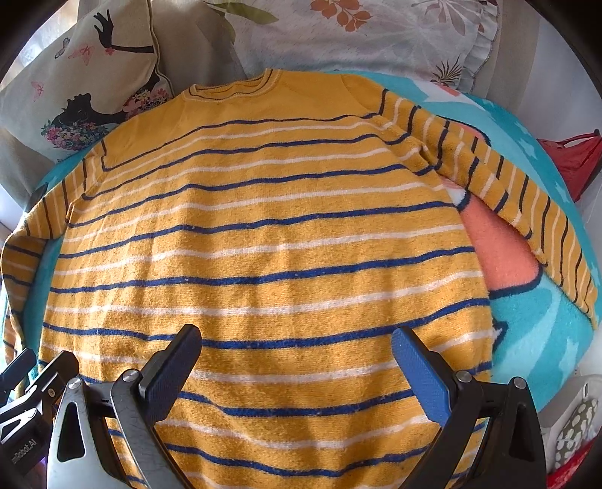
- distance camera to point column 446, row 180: 17.8 cm.
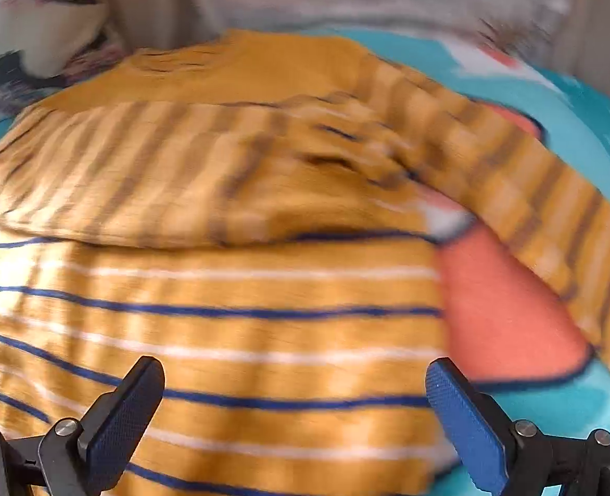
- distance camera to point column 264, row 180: 17.4 cm.
